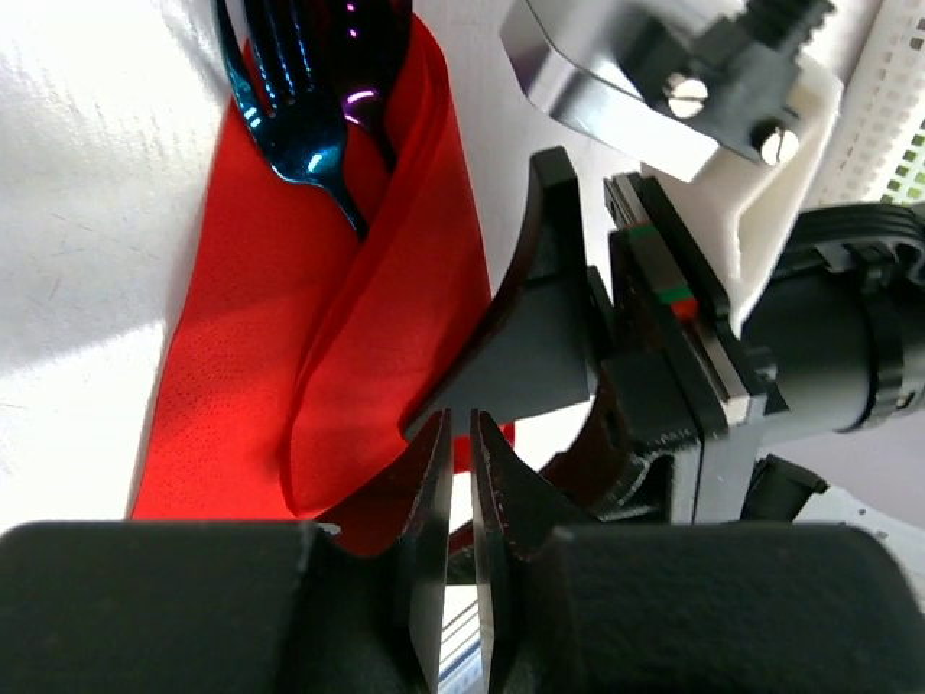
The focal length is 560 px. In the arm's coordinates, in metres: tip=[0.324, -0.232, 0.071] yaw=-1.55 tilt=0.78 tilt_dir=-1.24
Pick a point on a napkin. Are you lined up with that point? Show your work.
Napkin: pixel (312, 339)
Where the gripper would land, going straight down: (322, 332)
Offset right in the picture ≈ -0.002 m
Offset up in the picture ≈ -0.002 m
Picture right, in the arm's axes = (cos(yaw), sin(yaw)) = (cos(-1.55), sin(-1.55)) = (0.021, -1.000)
Picture up, in the arm's axes = (-sin(yaw), cos(yaw)) = (1.000, 0.021)
Move = offset right × picture right + offset up × picture up = -0.002 × (0.021, -1.000) + (-0.002) × (1.000, 0.021) = (-0.002, 0.002) m
New position = tip + move = (0.324, -0.232) + (-0.002, 0.002) = (0.322, -0.230) m
Length of the move = √((-0.002)² + 0.002²) = 0.003 m
Lined up (within 0.02 m)? 0.003 < 0.02, so yes
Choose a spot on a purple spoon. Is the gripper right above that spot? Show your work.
Purple spoon: pixel (362, 35)
Where the gripper would land, going straight down: (322, 332)
Offset right in the picture ≈ 0.020 m
Offset up in the picture ≈ 0.084 m
Picture right, in the arm's axes = (cos(yaw), sin(yaw)) = (cos(-1.55), sin(-1.55)) = (0.021, -1.000)
Picture up, in the arm's axes = (-sin(yaw), cos(yaw)) = (1.000, 0.021)
Move = offset right × picture right + offset up × picture up = 0.020 × (0.021, -1.000) + 0.084 × (1.000, 0.021) = (0.084, -0.018) m
New position = tip + move = (0.324, -0.232) + (0.084, -0.018) = (0.408, -0.250) m
Length of the move = √(0.084² + (-0.018)²) = 0.086 m
Lined up (within 0.02 m)? 0.086 ≥ 0.02, so no
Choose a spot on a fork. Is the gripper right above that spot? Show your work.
Fork: pixel (299, 133)
Where the gripper would land, going straight down: (322, 332)
Offset right in the picture ≈ 0.001 m
Offset up in the picture ≈ 0.064 m
Picture right, in the arm's axes = (cos(yaw), sin(yaw)) = (cos(-1.55), sin(-1.55)) = (0.021, -1.000)
Picture up, in the arm's axes = (-sin(yaw), cos(yaw)) = (1.000, 0.021)
Move = offset right × picture right + offset up × picture up = 0.001 × (0.021, -1.000) + 0.064 × (1.000, 0.021) = (0.064, 0.000) m
New position = tip + move = (0.324, -0.232) + (0.064, 0.000) = (0.388, -0.232) m
Length of the move = √(0.064² + 0.000²) = 0.064 m
Lined up (within 0.02 m)? 0.064 ≥ 0.02, so no
